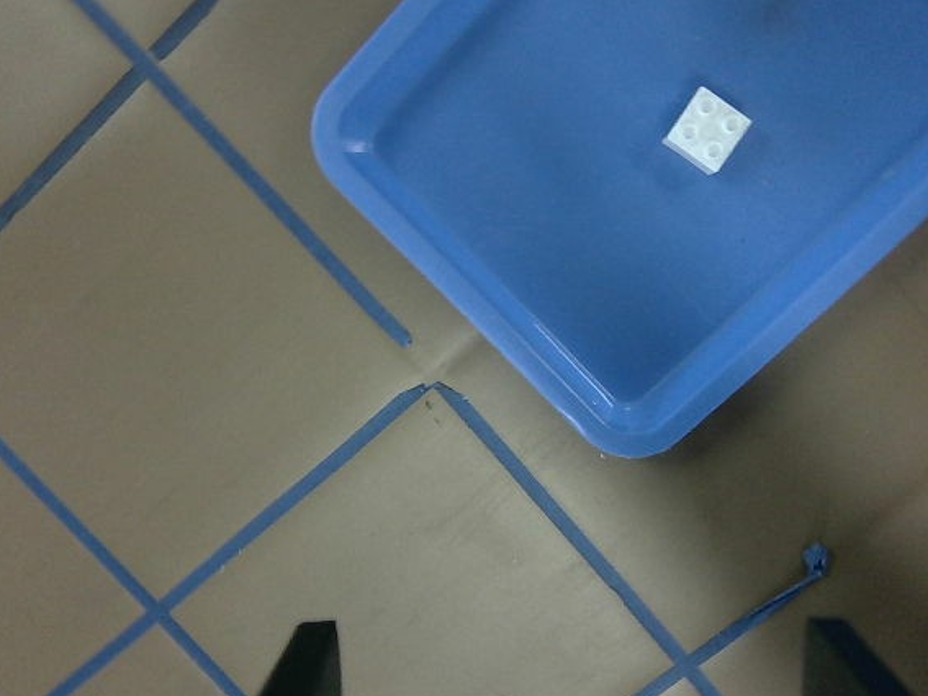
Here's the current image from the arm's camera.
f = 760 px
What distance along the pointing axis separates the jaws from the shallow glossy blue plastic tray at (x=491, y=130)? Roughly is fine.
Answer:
28cm
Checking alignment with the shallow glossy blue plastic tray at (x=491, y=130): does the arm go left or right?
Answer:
left
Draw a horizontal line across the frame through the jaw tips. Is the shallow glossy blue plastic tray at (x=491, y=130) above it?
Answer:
yes
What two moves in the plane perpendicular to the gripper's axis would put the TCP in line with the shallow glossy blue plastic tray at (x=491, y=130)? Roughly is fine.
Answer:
3cm left, 15cm up
